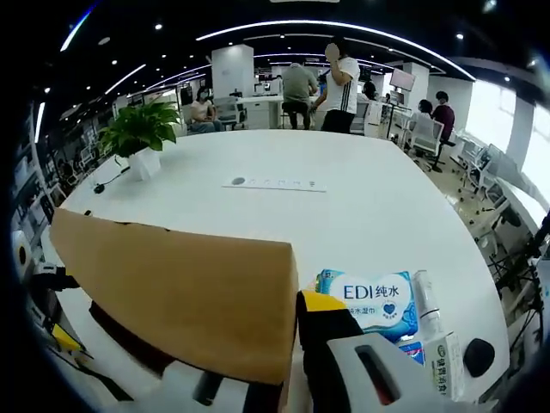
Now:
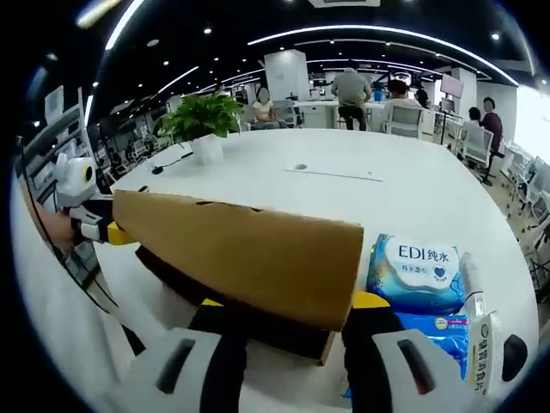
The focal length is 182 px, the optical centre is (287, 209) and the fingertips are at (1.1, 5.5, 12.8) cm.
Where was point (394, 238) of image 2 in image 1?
[339, 276]
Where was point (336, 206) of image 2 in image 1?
[273, 225]
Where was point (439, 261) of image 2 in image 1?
[389, 296]
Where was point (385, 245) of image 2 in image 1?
[329, 285]
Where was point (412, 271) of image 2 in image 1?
[359, 313]
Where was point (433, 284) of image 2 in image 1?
[383, 322]
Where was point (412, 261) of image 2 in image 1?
[358, 303]
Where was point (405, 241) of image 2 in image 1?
[350, 278]
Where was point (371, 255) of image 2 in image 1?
[316, 288]
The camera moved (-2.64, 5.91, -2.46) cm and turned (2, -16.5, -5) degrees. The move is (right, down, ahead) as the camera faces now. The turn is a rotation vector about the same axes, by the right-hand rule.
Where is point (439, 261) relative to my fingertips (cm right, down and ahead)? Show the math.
Same point in image 1: (389, 296)
Lens distortion: too large to triangulate
Depth by eye ~ 15.2 cm
Right of the camera ~ 18.0 cm
Down from the camera ~ 6.1 cm
From the fingertips = (right, down, depth) - fingertips = (18.0, 6.1, 15.2) - (1.1, 5.5, 12.8) = (16.9, 0.6, 2.4) cm
Between the fingers? no
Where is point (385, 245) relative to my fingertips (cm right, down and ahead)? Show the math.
Same point in image 1: (329, 285)
Lens distortion: large, but it has little effect on this depth
With the camera's turn undone = (329, 285) rotated by (-2, 16.5, 5) degrees = (383, 308)
Parallax in y = 308 - 245 = 63 px
Pixels from centre = 308 - 209 = 99 px
Depth = (focal length * move down - pixels from centre * move ahead) / parallax = (182 * 5.91 - 99 * (-2.46)) / 63 = (1075.62 - (-243.54)) / 63 = 1319.16 / 63 = 20.9 cm
Right of the camera ~ 12.7 cm
Down from the camera ~ 4.7 cm
From the fingertips = (right, down, depth) - fingertips = (12.7, 4.7, 20.9) - (1.1, 5.5, 12.8) = (11.6, -0.8, 8.1) cm
Between the fingers? no
